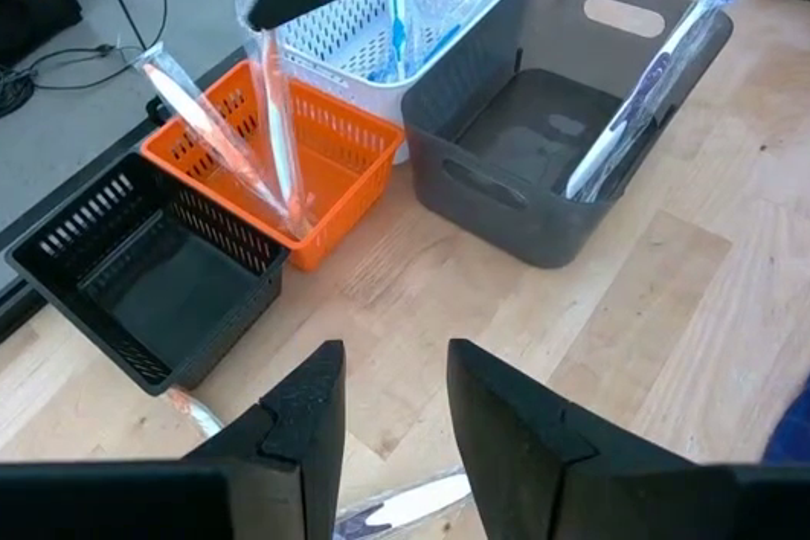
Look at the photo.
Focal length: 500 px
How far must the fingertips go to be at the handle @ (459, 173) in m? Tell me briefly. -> approx 0.210 m
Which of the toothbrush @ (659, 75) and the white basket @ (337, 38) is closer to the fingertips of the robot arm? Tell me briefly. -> The toothbrush — that one's closer.
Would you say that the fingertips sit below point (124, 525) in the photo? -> No.
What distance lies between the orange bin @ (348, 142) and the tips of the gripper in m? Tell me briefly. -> I estimate 0.273 m.
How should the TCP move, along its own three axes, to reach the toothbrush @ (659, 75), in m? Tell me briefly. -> Go 0.187 m right, 0.066 m up and 0.238 m forward.
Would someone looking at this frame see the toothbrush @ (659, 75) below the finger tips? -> No.
